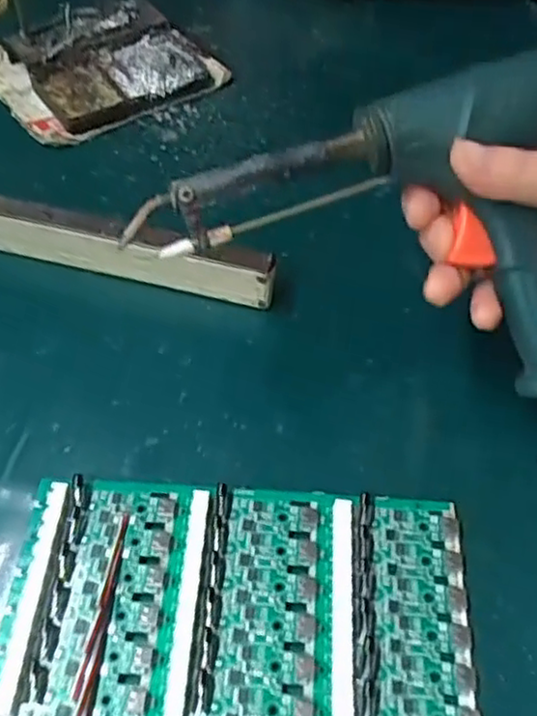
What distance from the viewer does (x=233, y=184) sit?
0.284 metres

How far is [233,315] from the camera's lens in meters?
0.380

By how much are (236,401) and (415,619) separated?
0.437 feet

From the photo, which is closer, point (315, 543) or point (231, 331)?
point (315, 543)

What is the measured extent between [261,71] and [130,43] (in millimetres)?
93

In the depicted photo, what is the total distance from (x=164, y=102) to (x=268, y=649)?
0.368m

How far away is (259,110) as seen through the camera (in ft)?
1.598

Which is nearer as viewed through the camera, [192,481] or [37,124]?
[192,481]

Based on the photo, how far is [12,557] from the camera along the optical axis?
0.953ft

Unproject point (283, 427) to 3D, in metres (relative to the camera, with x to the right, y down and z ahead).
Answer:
(0.007, 0.035, 0.335)

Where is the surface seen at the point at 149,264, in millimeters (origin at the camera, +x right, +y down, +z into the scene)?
(-64, -50, 376)

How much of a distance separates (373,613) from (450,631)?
3.2cm

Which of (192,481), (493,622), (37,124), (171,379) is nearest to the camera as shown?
(493,622)

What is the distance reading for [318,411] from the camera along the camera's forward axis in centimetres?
34.3

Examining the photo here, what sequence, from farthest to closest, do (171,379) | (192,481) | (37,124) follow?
(37,124) → (171,379) → (192,481)

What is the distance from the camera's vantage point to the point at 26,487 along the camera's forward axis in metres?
0.312

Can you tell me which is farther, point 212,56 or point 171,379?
point 212,56

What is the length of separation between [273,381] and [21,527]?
13.8 centimetres

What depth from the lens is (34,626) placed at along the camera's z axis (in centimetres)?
26.9

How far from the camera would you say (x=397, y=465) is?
32.4 centimetres

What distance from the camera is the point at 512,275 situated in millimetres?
300

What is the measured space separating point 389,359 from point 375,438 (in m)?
0.050

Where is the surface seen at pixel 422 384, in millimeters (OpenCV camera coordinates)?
(80, 14, 356)
